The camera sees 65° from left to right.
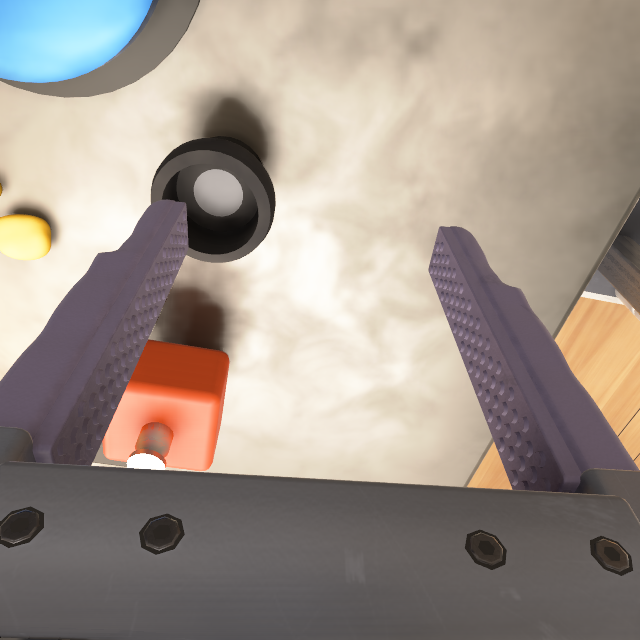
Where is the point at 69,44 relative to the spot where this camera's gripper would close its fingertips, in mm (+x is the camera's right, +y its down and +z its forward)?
(-129, -118, 98)

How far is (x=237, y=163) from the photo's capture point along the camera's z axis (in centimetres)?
28.8

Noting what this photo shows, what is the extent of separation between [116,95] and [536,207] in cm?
29.9

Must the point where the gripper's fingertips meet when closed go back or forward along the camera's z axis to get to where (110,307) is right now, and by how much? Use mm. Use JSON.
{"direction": "back", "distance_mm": 59}

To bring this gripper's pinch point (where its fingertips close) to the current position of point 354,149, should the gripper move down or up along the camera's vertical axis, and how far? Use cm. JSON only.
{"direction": "up", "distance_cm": 8.9}

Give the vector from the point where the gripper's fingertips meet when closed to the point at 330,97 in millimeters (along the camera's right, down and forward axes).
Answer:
(9, -116, 158)

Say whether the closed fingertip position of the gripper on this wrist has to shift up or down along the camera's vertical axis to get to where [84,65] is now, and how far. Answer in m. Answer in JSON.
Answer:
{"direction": "up", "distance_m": 0.111}

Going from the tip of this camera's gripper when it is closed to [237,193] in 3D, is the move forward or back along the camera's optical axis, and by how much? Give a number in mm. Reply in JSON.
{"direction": "forward", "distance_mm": 161}

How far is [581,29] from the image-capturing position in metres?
0.303

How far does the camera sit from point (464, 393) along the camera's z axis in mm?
473

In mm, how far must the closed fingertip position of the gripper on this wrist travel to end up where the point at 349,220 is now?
214

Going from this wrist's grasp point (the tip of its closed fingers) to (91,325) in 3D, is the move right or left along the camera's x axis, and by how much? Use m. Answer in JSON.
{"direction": "left", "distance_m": 0.043}

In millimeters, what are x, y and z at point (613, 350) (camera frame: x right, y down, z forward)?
(856, 89, 1466)

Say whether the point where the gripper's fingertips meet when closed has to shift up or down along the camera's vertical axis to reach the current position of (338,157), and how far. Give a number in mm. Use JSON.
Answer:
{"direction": "up", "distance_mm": 85}

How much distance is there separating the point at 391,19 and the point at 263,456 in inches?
15.90

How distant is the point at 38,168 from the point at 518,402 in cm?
36.4

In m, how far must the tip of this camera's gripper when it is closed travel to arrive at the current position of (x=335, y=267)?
0.230

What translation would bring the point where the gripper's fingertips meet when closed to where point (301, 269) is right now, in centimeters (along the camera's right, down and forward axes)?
(-1.2, -1.3, 23.0)

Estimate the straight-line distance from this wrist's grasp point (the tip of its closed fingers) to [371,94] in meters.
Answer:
0.200

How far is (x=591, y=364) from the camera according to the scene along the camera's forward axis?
149.6cm
